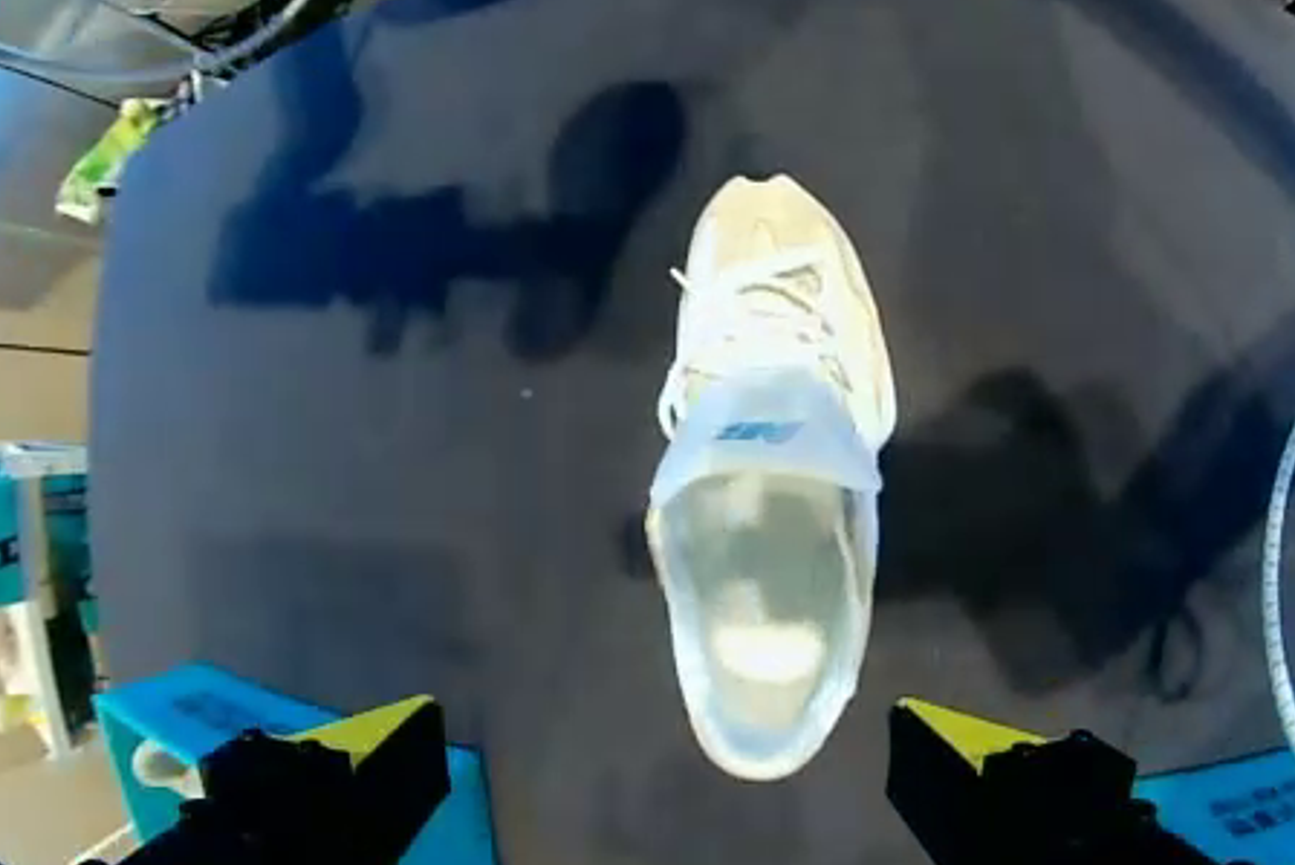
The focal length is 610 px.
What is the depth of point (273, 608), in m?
0.432
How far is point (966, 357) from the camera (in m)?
0.307
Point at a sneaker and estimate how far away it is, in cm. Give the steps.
Location: (776, 406)
Endpoints: (660, 464), (878, 492)
Apparent size = √((878 - 660)² + (492 - 464)²) = 220 px
Actual size ≈ 6.7 cm
Distance from the camera = focal length · actual size / apparent size = 610 · 6.7 / 220 = 18.6 cm
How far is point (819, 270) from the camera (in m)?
0.257
